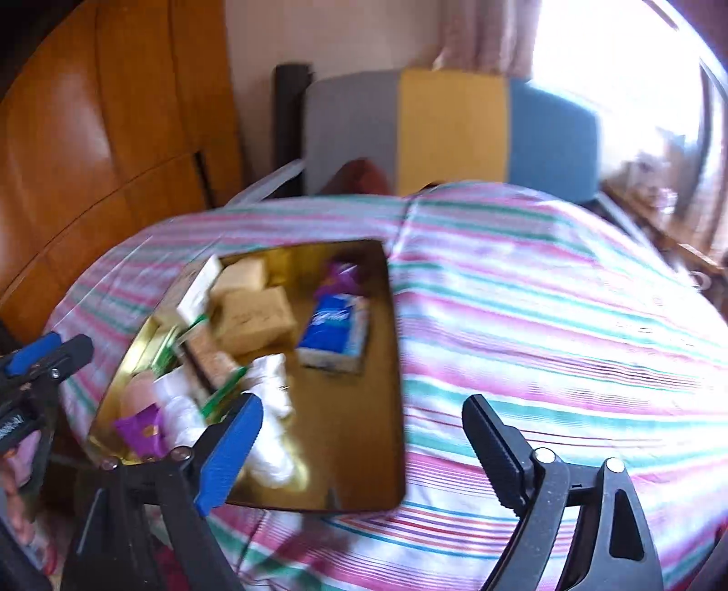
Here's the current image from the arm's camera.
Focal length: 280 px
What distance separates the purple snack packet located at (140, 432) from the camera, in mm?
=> ~161 millimetres.
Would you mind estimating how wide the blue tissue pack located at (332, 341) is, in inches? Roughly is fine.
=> ~2 inches.
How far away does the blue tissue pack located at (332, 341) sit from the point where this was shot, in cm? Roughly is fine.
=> ~24 centimetres.
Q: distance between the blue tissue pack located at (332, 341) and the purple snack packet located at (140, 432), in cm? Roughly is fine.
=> ~19 centimetres.
